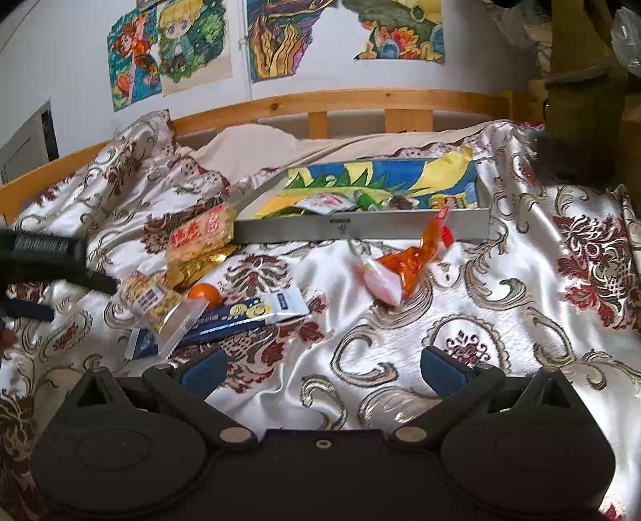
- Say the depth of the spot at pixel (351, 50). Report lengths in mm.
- 611mm
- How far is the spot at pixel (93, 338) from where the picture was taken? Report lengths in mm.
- 230mm
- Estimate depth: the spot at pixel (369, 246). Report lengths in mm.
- 314mm
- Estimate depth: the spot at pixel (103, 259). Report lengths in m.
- 0.336m
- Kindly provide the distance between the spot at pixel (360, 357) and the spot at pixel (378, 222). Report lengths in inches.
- 6.5in
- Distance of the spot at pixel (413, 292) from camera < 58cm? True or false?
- true
